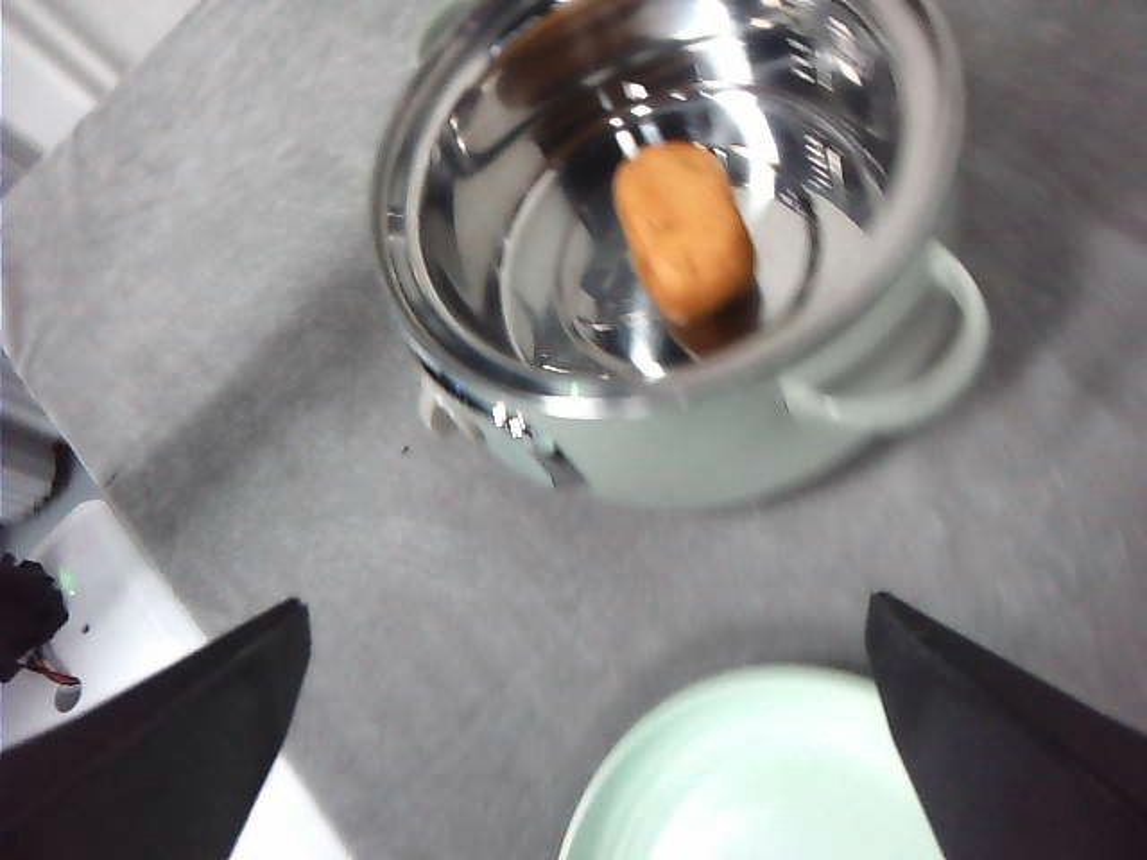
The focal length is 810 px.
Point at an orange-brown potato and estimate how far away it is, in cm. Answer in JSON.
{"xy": [690, 246], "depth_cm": 33.8}
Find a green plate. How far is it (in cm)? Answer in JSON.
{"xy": [766, 762], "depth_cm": 33.8}
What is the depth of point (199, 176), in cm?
61.4
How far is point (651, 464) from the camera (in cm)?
31.2
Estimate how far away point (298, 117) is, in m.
0.60
